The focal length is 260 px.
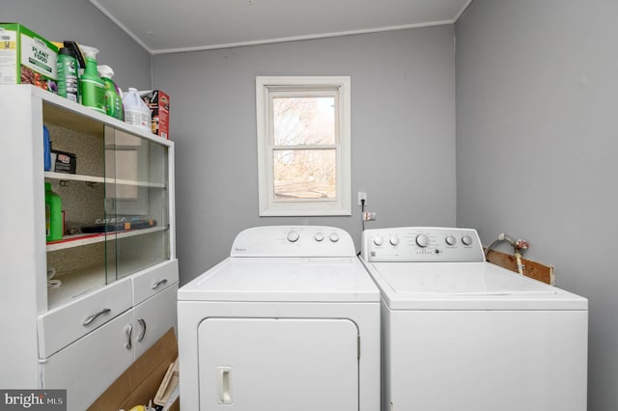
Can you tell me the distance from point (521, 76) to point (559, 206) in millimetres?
678

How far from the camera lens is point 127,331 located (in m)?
1.25

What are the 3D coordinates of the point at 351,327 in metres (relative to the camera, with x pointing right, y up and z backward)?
(0.15, -0.42, -0.89)

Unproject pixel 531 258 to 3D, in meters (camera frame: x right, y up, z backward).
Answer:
(1.08, -0.26, -1.25)

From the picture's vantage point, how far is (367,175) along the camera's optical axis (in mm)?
1948

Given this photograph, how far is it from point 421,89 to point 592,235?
1.39 metres

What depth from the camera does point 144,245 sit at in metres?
1.60

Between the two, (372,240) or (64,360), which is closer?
(64,360)

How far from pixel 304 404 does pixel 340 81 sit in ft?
6.35

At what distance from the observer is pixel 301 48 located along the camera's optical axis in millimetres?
1929

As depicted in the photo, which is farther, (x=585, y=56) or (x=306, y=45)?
(x=306, y=45)

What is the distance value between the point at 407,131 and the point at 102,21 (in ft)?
6.92

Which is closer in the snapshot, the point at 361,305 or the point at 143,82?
the point at 361,305

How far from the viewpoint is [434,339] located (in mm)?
823

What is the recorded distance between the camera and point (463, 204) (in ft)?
6.04

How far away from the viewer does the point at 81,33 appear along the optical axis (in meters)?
1.42

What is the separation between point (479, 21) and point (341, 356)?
2.05 metres

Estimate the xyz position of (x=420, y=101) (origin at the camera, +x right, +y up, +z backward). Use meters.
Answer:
(0.84, 0.78, -1.92)

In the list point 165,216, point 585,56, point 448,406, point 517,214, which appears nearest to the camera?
point 448,406

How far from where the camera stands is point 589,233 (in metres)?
0.97

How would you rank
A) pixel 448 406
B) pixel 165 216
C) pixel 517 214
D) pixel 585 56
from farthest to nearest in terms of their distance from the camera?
pixel 165 216
pixel 517 214
pixel 585 56
pixel 448 406

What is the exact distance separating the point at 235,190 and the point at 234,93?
0.74 m

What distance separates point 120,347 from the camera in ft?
3.95
